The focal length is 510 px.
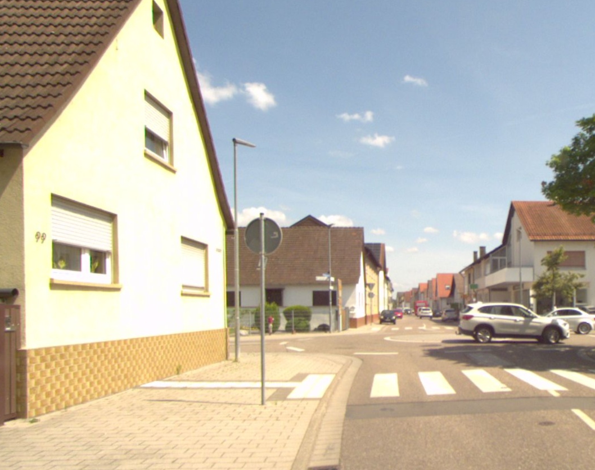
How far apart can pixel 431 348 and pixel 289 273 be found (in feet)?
75.9

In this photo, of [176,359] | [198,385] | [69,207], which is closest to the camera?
[69,207]

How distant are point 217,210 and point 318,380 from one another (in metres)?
6.06

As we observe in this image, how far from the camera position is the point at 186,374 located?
1264cm

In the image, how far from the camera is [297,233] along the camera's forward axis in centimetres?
4326

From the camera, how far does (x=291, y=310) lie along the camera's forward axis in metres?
32.4

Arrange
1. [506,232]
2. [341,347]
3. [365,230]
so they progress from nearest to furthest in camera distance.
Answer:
1. [341,347]
2. [365,230]
3. [506,232]

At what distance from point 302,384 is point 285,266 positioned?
29873 millimetres

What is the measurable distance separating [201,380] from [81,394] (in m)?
3.54

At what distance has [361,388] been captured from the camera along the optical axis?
10.2 m

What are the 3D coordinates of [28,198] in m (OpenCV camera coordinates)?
(-3.48, -0.41, 8.34)

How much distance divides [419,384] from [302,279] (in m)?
29.3

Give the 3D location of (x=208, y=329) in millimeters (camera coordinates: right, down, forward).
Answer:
(-2139, 2519, 14156)

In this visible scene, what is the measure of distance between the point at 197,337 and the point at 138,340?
2669 mm

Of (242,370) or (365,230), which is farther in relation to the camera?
(365,230)

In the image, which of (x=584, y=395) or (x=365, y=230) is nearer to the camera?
(x=584, y=395)

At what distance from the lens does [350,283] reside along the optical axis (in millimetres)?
38230

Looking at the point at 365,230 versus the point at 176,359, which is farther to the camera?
the point at 365,230

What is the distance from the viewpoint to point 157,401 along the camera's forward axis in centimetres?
968

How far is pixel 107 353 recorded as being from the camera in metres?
9.66

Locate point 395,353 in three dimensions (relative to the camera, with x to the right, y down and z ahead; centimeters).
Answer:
(343, 404, 1705)

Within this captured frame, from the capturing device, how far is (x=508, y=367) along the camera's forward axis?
463 inches

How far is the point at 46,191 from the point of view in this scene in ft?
28.6
